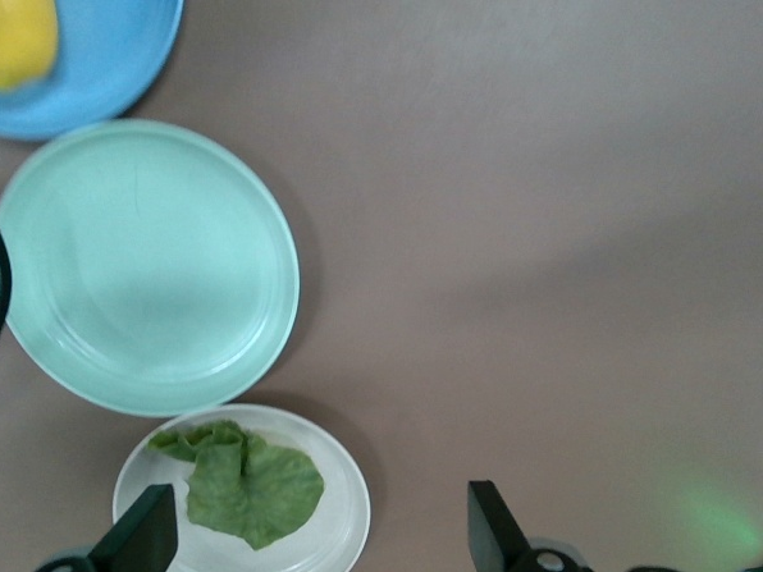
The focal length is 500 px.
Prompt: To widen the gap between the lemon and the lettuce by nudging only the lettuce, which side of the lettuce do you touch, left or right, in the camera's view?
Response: left

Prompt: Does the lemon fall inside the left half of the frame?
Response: yes

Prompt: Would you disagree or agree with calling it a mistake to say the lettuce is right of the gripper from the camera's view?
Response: agree

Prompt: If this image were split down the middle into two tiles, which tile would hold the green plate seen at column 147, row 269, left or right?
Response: left

